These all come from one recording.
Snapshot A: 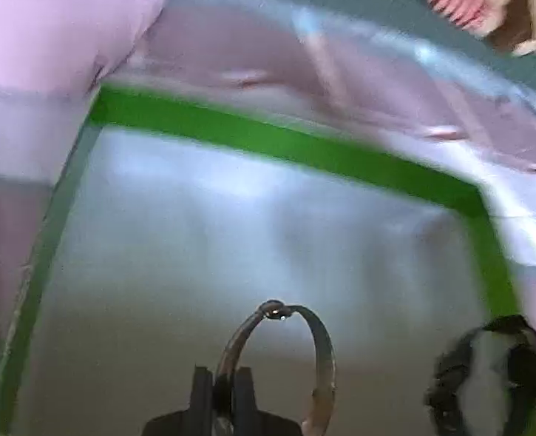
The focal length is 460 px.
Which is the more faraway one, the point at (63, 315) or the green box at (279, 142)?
the green box at (279, 142)
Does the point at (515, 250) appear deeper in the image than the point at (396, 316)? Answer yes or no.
yes
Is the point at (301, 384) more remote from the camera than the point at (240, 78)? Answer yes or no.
no
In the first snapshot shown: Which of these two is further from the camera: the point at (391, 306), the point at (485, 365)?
the point at (391, 306)
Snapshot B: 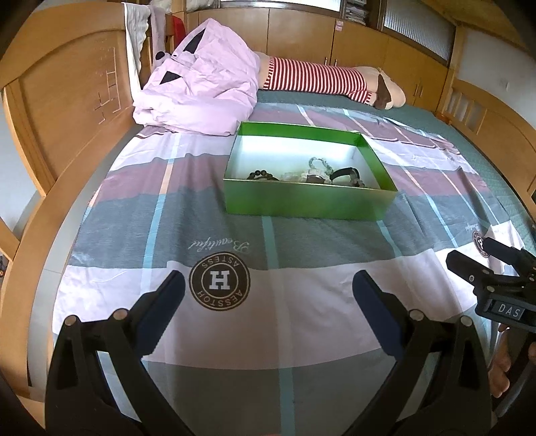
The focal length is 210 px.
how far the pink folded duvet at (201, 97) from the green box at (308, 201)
41.8 cm
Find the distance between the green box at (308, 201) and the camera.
30.2 cm
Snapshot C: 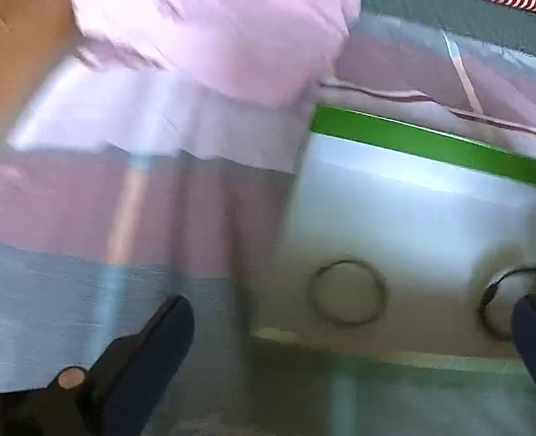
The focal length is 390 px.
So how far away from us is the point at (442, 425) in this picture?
24.4 cm
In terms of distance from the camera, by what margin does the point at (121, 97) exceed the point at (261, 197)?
7.4 cm
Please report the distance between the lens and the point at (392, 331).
28.7 cm
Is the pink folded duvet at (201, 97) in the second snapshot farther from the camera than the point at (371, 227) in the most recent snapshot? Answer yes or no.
yes
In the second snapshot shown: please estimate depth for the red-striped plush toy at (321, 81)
82.9 cm
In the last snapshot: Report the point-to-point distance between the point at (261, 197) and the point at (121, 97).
22.4 cm
